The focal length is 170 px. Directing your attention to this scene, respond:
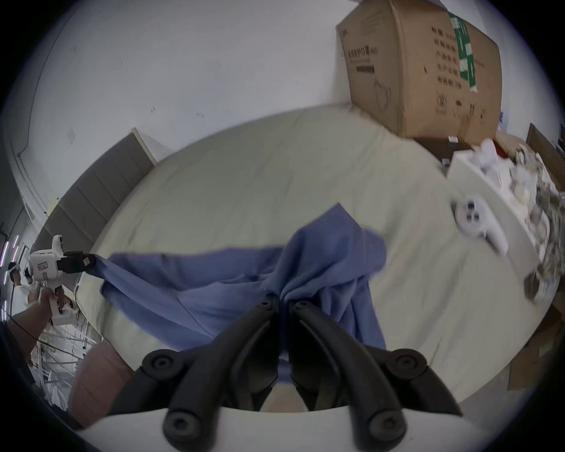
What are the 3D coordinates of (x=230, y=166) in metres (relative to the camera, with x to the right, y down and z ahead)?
(-0.158, -0.179, 0.479)

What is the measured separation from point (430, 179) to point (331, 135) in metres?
0.32

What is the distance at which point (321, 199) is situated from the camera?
0.951 feet

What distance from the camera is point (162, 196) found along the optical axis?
0.51 metres

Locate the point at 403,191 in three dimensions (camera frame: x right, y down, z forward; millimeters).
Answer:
(220, -63, 256)

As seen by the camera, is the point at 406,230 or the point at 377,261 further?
the point at 406,230

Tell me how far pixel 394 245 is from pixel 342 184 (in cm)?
15.3

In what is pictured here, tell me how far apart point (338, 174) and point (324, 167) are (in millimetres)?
41

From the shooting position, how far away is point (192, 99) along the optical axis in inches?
31.13

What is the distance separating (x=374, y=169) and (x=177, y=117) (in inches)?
49.32

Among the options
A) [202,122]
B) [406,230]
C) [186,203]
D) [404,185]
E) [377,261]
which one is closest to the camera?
[377,261]

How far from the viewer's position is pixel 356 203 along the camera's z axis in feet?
0.87

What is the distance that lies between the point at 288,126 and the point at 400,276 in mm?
651

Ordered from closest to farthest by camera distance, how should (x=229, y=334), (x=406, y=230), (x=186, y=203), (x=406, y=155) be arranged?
(x=229, y=334)
(x=406, y=230)
(x=406, y=155)
(x=186, y=203)

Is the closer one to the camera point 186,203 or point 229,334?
point 229,334

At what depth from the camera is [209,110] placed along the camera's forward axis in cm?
86.3

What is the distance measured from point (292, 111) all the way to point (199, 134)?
66.8cm

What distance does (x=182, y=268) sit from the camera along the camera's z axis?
0.834 feet

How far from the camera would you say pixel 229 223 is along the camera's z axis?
0.31 meters

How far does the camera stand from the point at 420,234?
0.644 ft

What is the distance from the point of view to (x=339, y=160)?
361mm

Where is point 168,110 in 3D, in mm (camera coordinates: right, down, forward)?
(-787, -800, 820)
